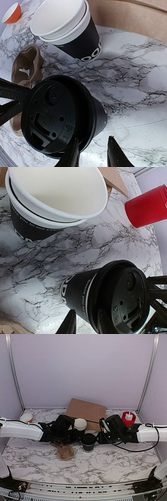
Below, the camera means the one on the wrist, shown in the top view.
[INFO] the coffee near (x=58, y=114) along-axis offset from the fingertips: 1.5 centimeters
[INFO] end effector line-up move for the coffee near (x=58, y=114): Left: 3.0 centimeters, up: 2.0 centimeters
